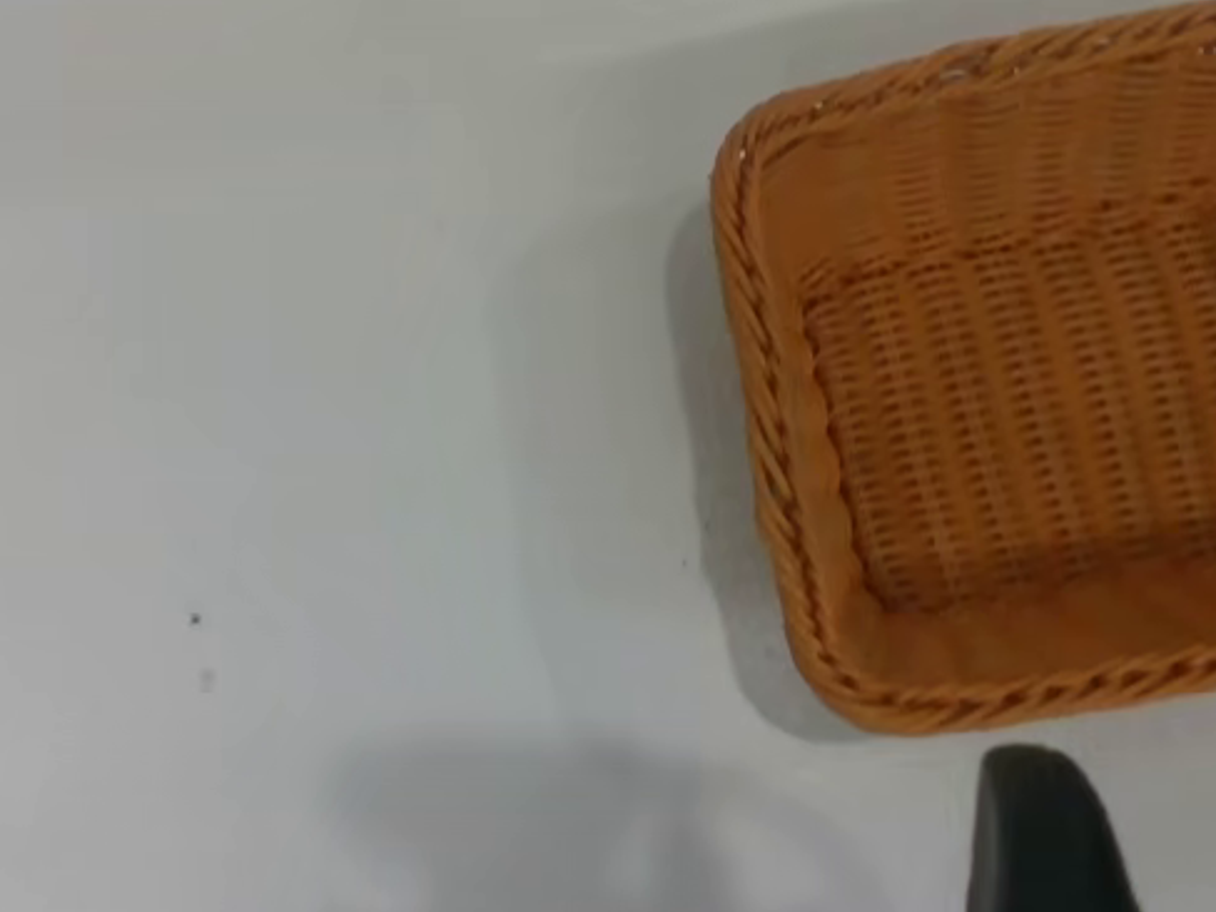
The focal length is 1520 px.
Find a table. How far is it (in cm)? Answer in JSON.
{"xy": [280, 394], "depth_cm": 53.2}
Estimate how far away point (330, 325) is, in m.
0.536
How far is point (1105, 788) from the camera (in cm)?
53.1
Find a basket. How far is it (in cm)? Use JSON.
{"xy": [1075, 422], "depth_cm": 53.6}
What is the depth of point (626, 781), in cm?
52.0
